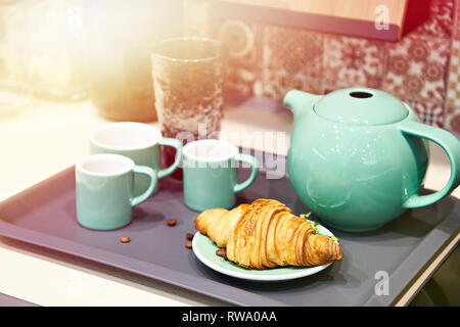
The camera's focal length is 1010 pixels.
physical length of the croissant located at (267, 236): 13.9 centimetres.
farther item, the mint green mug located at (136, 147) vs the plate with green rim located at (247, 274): The mint green mug.
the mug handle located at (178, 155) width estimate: 2.8 centimetres.
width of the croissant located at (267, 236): 6.4 centimetres.
